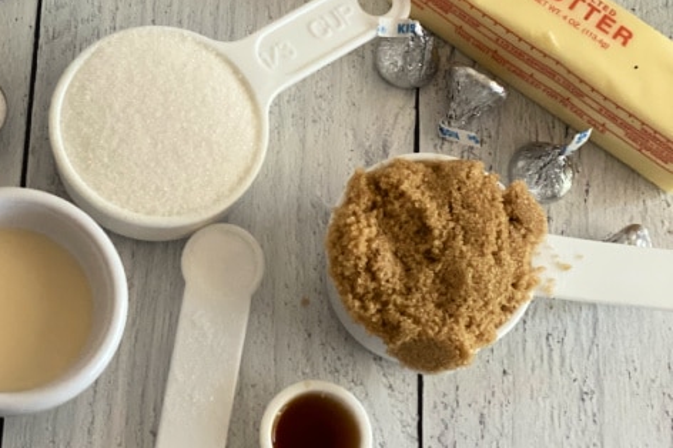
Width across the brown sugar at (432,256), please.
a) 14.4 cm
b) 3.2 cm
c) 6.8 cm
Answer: c)
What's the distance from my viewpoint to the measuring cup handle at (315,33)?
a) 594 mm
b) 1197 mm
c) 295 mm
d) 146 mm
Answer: a)
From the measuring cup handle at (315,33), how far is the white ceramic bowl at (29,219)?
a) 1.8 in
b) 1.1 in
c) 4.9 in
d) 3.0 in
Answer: c)
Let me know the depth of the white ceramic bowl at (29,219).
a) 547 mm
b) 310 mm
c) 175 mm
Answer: a)
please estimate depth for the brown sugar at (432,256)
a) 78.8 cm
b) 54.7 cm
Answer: b)
